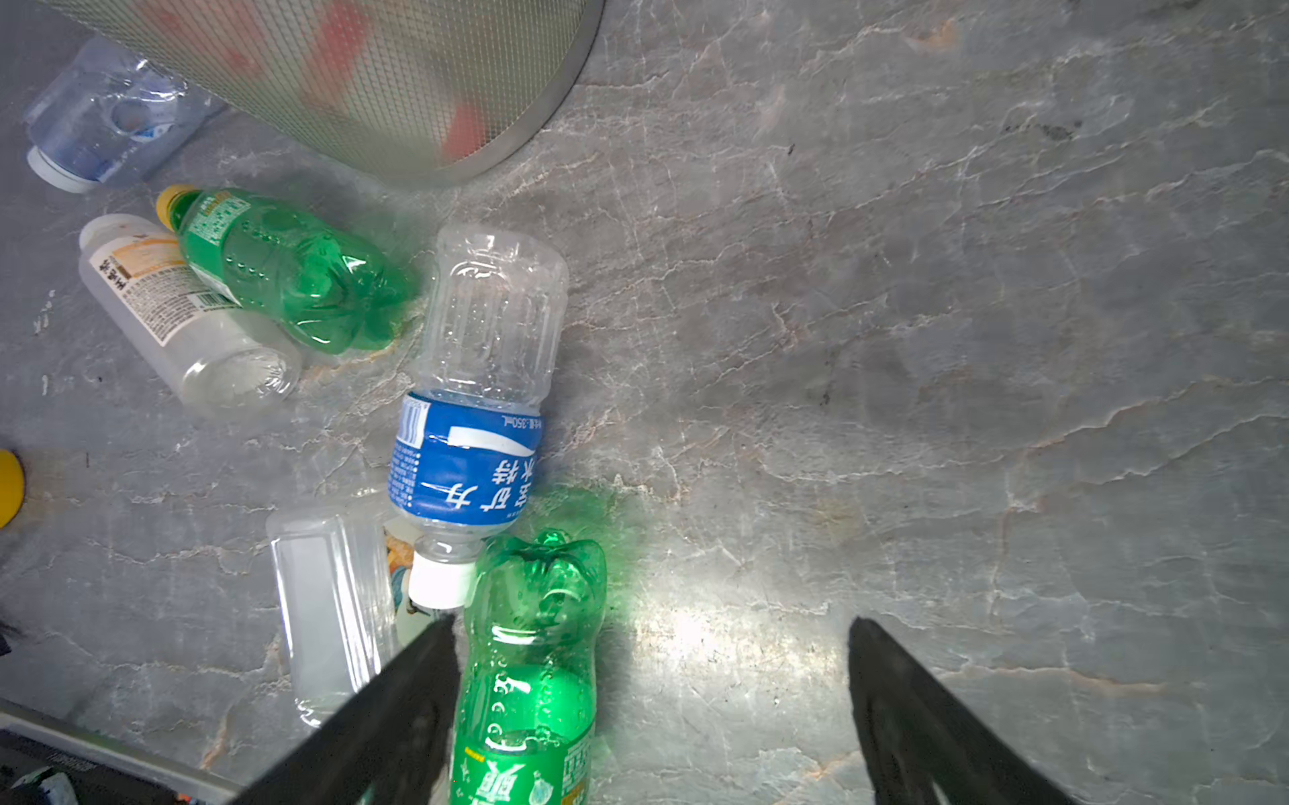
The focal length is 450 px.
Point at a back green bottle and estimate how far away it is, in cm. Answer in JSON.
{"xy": [289, 266], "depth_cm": 22.2}
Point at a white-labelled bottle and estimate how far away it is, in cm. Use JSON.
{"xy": [217, 350], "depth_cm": 24.3}
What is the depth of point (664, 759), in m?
0.220
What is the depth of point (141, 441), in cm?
32.7
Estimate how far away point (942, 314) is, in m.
0.201
